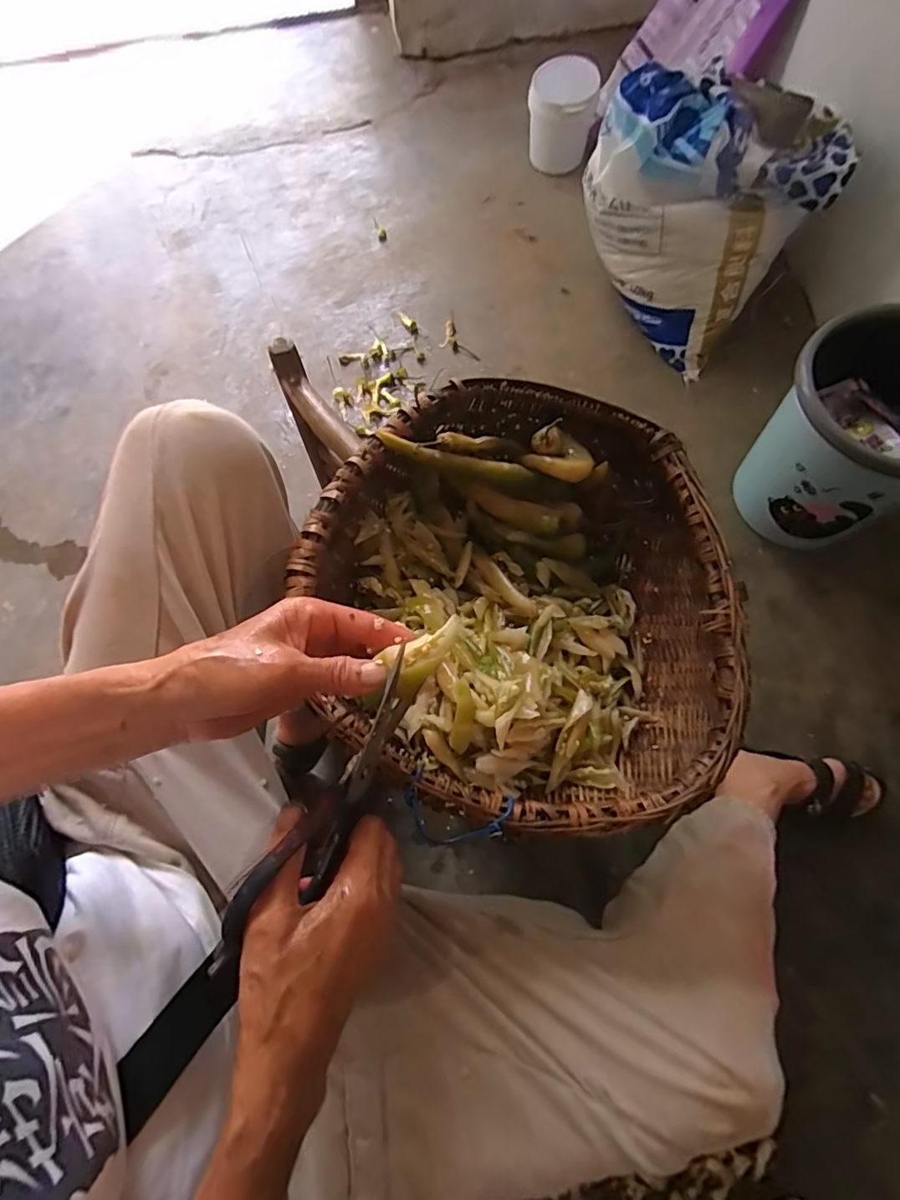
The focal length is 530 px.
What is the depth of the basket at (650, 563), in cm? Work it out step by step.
Edge pixels: (286, 589), (742, 589)
Physical size ≈ 39.4 cm
Size in pixels = 742 − 286 = 456 px
Distance = focal length × physical size ÷ size in pixels = 530 × 39.4 ÷ 456 = 45.8 cm
